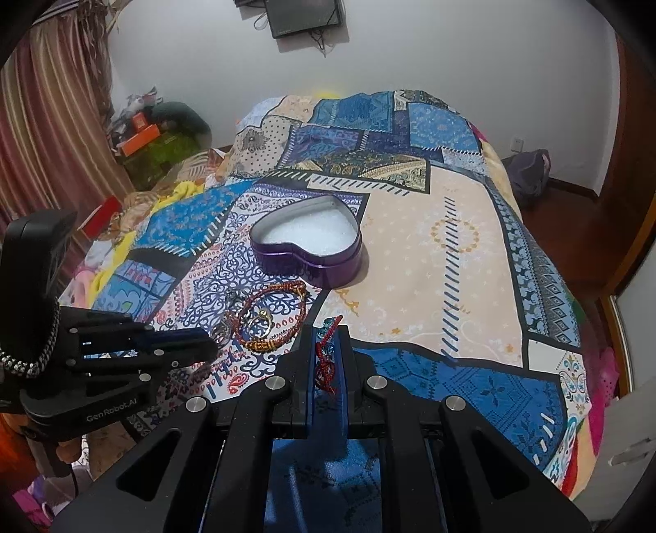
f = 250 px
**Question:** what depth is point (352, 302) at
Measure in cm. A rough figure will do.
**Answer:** It's about 20 centimeters away.

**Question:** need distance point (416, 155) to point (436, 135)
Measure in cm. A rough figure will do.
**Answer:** Around 12 centimeters.

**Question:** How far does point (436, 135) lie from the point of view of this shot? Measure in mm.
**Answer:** The camera is 561 millimeters from point (436, 135).

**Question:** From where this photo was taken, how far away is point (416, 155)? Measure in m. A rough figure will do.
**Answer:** Point (416, 155) sits about 0.54 meters away.

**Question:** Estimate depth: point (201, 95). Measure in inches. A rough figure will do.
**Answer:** Somewhere near 53 inches.

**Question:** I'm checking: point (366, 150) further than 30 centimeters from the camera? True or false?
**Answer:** true

